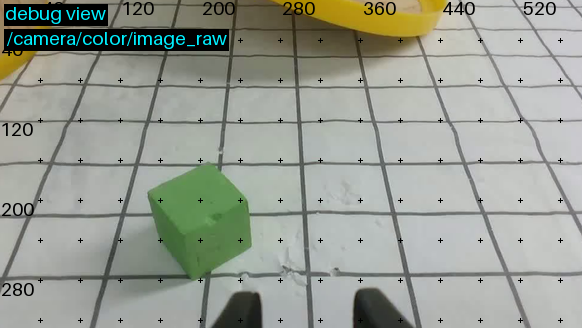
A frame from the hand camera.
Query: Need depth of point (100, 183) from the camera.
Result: 308 mm
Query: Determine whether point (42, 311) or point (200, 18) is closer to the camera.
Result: point (42, 311)
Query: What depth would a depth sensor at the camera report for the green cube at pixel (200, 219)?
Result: 240 mm
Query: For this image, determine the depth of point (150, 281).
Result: 257 mm
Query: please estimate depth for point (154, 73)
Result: 395 mm
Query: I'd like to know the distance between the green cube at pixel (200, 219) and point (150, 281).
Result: 45 mm
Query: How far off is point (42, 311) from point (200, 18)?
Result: 288 mm
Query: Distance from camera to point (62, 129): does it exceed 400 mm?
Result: no
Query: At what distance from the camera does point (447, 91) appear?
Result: 382 mm
